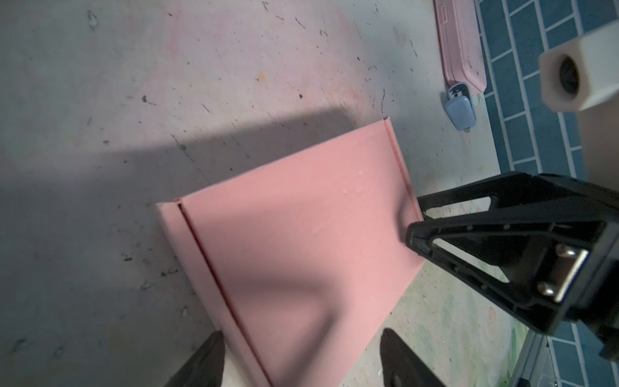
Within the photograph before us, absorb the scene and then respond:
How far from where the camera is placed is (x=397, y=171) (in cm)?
16.5

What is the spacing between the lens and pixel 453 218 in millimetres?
135

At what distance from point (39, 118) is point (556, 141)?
72.0 cm

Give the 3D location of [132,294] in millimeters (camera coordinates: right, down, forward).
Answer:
(-80, 42, 93)

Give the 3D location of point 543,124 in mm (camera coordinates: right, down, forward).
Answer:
(479, -130, 486)

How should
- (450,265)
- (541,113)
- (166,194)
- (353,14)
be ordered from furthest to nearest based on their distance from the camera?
(541,113) > (353,14) > (450,265) > (166,194)

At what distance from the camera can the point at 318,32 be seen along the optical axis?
202mm

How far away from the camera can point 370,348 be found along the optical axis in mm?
173

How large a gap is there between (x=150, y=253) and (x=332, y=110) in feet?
0.532

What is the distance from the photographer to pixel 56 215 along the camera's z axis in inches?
3.33

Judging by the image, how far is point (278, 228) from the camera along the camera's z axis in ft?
0.323

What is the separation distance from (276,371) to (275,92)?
0.510ft

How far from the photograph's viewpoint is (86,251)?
87 mm

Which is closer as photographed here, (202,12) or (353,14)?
(202,12)

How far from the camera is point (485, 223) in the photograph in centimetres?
12.4

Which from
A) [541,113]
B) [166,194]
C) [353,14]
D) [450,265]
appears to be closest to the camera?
[166,194]

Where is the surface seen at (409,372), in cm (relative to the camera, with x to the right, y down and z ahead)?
(3.1, 5.2, 6.6)

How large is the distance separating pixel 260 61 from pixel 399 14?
244 millimetres

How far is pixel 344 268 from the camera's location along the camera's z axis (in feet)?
0.383

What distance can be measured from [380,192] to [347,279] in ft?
0.195

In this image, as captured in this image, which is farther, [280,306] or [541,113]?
[541,113]

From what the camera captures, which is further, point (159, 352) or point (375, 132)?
point (375, 132)

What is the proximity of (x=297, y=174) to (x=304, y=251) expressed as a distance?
0.035 metres
